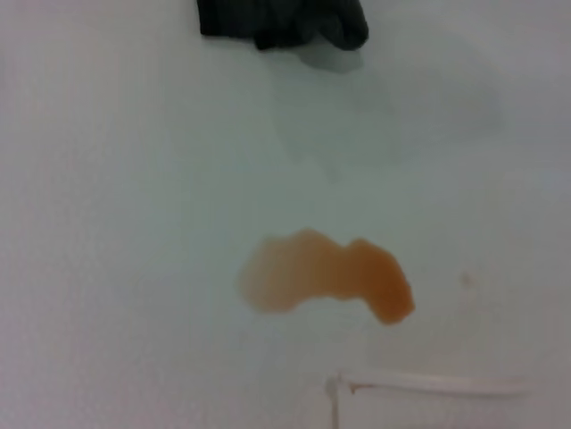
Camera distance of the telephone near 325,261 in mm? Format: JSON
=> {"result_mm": null}
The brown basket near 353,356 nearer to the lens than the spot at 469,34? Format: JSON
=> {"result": null}
how far away is the stains near 325,274 from the camera in this shot
Give it in mm. Format: JSON
=> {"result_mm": 223}
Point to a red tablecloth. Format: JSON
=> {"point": null}
